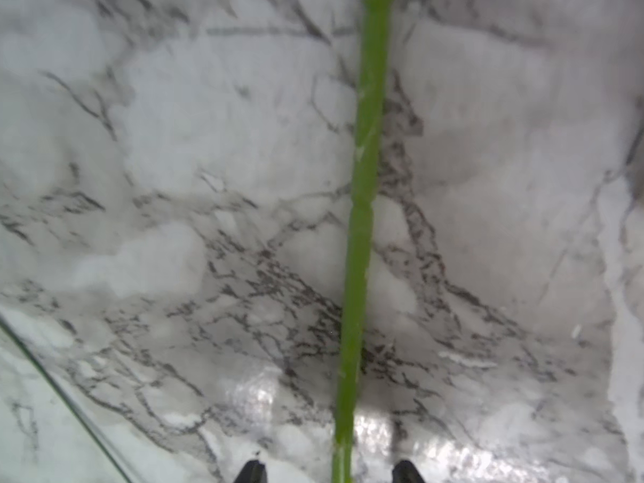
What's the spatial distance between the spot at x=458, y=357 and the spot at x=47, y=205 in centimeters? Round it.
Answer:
11 cm
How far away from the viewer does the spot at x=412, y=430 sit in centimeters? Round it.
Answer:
9 cm
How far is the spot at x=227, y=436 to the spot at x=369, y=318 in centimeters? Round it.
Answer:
5 cm
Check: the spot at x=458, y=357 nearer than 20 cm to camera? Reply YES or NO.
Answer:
YES
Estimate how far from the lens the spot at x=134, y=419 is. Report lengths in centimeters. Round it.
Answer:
10 cm
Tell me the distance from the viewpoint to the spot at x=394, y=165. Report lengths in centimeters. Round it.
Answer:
8 cm
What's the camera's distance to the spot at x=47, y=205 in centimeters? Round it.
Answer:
9 cm
